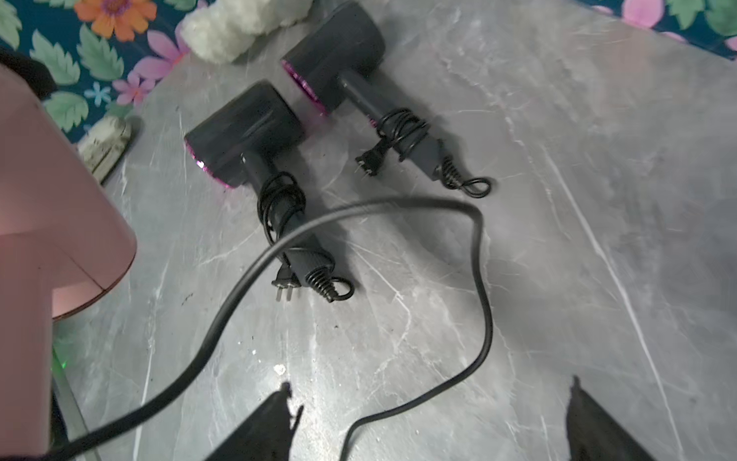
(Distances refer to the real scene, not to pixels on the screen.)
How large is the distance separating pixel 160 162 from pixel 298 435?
409mm

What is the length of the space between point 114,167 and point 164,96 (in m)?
0.125

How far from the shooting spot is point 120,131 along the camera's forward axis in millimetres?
542

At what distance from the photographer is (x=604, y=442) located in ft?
0.224

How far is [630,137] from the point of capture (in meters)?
0.295

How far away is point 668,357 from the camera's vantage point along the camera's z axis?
9.31 inches

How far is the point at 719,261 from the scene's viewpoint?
0.239 meters

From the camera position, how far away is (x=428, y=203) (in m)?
0.351

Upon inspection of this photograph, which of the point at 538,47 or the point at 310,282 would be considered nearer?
the point at 310,282

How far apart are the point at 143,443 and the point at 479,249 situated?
39.4 centimetres

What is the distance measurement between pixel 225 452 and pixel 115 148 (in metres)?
0.597

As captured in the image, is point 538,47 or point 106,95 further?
point 106,95

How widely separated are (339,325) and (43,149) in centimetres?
24.3

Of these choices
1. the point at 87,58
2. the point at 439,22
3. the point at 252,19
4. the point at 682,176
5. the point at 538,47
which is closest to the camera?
the point at 682,176

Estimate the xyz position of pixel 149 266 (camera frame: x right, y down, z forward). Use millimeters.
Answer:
(-272, 41, 471)

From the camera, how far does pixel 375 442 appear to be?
0.993 ft

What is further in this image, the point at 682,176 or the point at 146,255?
the point at 146,255

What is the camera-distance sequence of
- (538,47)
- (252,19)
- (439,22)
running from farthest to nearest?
(252,19) → (439,22) → (538,47)

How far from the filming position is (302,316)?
0.368 metres

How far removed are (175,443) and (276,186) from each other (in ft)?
0.861

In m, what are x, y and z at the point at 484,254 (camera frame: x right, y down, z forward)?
(0.116, 0.021, 0.315)

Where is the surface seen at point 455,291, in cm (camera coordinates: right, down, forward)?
(8.7, 5.4, 31.5)

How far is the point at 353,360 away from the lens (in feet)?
1.091
